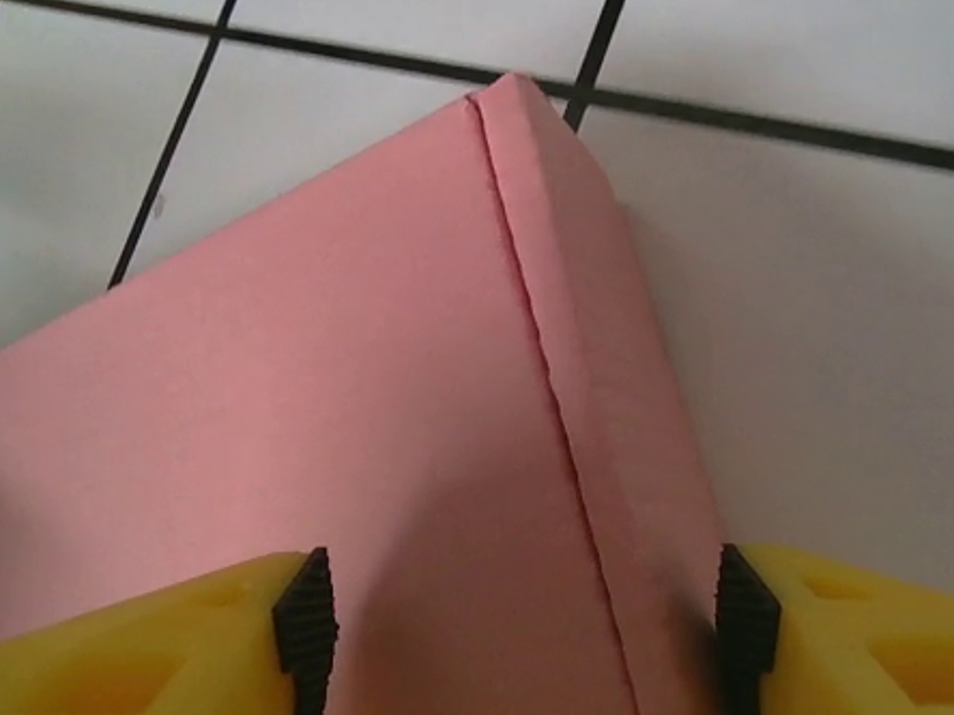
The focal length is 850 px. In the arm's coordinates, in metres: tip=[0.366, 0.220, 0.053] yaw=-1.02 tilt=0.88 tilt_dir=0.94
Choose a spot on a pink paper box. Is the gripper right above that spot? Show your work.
Pink paper box: pixel (402, 370)
Spot straight below the gripper: (523, 594)
Error right in the picture ≈ -0.013 m
Error up in the picture ≈ 0.026 m
Picture right, in the arm's axes = (cos(yaw), sin(yaw)) = (cos(-1.02), sin(-1.02)) = (0.523, -0.852)
Picture up, in the arm's axes = (-sin(yaw), cos(yaw)) = (0.852, 0.523)
Move = error right · picture right + error up · picture up = -0.013 · (0.523, -0.852) + 0.026 · (0.852, 0.523) = (0.015, 0.025) m
New position = tip + move = (0.366, 0.220) + (0.015, 0.025) = (0.381, 0.245) m
Distance to move = √(0.015² + 0.025²) = 0.029 m
Lined up (within 0.02 m)? 0.029 ≥ 0.02, so no
